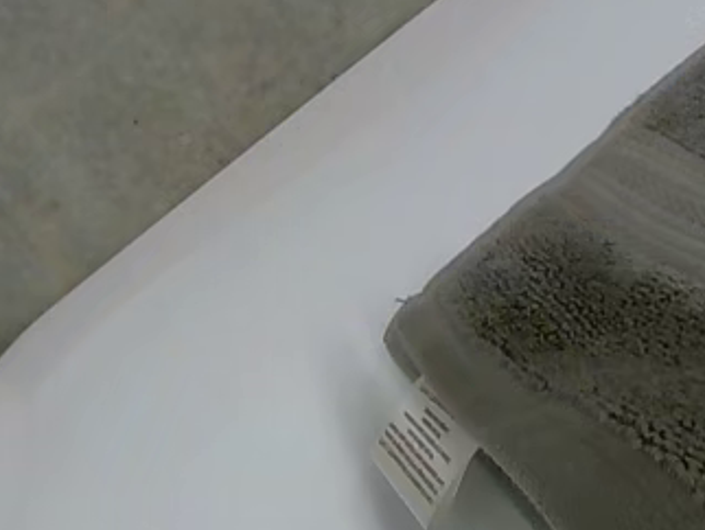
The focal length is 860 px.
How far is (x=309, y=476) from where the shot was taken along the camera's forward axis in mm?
297

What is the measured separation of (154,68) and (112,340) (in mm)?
218

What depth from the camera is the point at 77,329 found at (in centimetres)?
59.6

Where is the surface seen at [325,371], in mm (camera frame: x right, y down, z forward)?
(-10, 41, 342)

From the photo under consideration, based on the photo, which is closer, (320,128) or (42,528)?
(42,528)

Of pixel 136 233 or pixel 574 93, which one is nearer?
pixel 574 93

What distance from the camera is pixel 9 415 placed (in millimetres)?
552

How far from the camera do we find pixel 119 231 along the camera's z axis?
26.72 inches

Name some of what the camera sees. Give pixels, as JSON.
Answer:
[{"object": "small white label", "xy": [425, 447]}]

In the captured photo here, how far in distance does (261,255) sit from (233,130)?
21.5cm

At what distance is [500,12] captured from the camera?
54.1cm

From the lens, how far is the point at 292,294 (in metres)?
0.418

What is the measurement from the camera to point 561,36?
0.450 m

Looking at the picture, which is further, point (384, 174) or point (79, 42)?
point (79, 42)

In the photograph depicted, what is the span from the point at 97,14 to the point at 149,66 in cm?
5.0

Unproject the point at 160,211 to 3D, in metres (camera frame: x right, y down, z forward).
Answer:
(-0.143, -0.042, 0.678)

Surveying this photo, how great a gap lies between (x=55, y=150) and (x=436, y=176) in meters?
0.346

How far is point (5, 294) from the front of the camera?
680 millimetres
